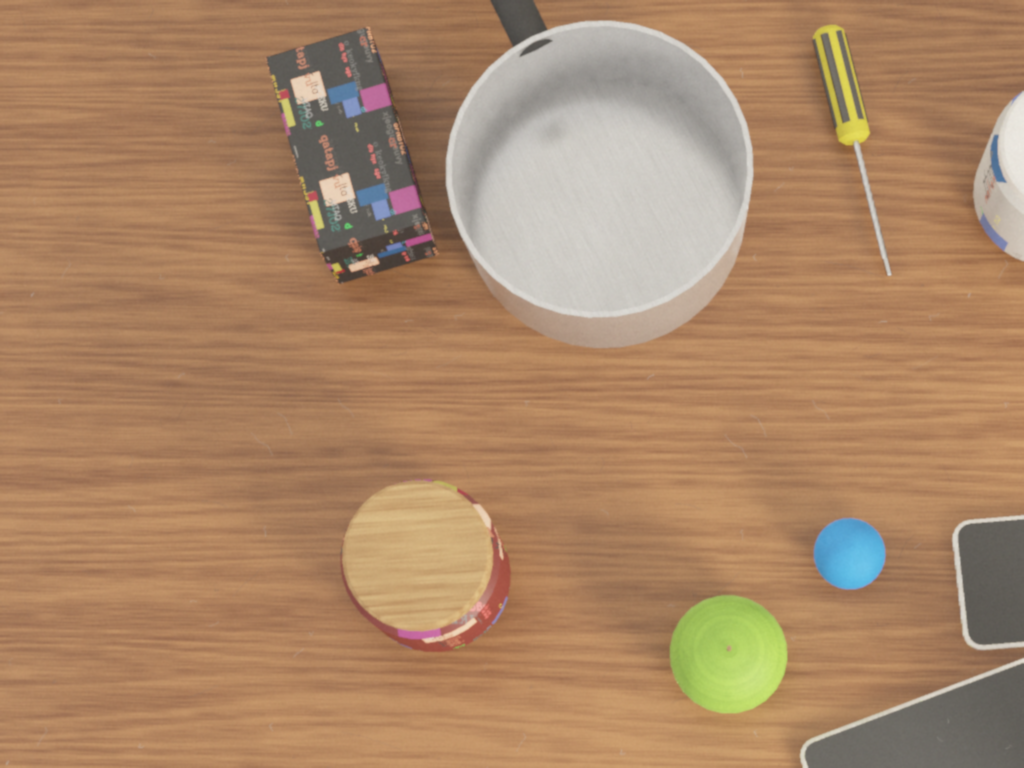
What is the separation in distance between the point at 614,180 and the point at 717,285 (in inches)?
3.63

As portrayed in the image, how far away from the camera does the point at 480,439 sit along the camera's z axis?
4.894ft

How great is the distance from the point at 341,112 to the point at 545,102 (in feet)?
0.449

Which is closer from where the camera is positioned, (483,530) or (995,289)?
(483,530)

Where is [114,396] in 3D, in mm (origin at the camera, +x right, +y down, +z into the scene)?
(-234, 7, 1512)

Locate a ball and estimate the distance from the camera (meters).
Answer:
(849, 553), 1.424 meters

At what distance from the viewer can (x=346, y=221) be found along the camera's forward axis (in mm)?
1440

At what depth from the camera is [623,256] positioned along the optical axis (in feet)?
4.929

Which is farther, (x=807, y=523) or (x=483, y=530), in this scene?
(x=807, y=523)

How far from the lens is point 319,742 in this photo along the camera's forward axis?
4.806 ft

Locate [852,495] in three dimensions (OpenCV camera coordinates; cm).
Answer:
(19.5, 6.4, 147.0)

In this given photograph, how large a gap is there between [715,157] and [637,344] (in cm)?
12.0

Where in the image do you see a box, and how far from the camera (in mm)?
(351,156), 1447 mm

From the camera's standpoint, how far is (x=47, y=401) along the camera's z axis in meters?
1.514

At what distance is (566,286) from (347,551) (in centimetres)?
22.8

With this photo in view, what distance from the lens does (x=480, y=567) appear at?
136.9 cm

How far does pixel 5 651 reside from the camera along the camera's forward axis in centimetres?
148.7

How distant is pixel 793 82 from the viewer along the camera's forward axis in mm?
1519
